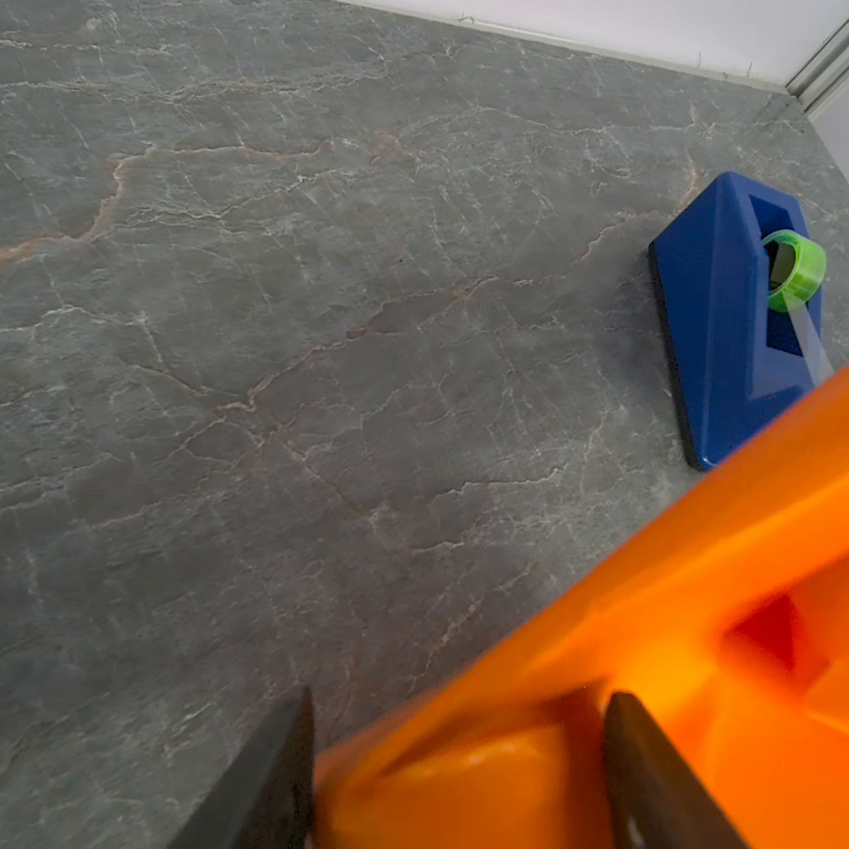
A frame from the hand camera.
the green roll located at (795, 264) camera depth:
29.7 cm
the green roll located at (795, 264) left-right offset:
18.7 cm to the right
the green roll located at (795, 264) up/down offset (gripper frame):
1.9 cm up
